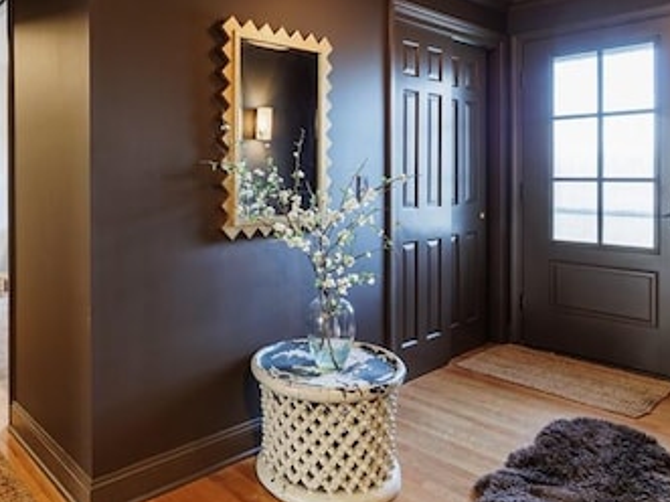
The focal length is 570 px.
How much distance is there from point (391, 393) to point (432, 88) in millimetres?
2054

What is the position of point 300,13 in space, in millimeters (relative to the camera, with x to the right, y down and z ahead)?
(-172, -1152, 2637)

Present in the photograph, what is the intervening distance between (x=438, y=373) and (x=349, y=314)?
4.92ft

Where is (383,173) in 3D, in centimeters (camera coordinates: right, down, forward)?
(25, -45, 326)

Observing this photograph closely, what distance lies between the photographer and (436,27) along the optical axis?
356 centimetres

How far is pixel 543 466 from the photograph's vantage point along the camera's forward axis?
2.58 meters

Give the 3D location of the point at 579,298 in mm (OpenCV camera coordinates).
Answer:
(1570, 279, 4081)

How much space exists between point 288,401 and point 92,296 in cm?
83

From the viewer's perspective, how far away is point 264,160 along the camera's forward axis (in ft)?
8.17

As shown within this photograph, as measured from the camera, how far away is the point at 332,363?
2387 millimetres

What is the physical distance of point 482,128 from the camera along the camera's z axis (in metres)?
4.14

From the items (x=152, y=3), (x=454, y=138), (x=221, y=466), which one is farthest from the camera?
(x=454, y=138)

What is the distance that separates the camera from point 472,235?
13.5ft

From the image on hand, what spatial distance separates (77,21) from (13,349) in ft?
5.32

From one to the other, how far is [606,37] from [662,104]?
550 mm

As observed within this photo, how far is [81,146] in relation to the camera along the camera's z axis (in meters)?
1.97

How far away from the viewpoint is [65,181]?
2.09 meters

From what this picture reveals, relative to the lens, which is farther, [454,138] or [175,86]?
[454,138]

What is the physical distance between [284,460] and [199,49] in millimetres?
1648

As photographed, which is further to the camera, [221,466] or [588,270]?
[588,270]

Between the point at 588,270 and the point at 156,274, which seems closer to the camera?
the point at 156,274

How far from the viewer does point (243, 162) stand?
2.38 meters

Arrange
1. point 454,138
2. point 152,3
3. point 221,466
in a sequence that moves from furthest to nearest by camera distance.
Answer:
1. point 454,138
2. point 221,466
3. point 152,3
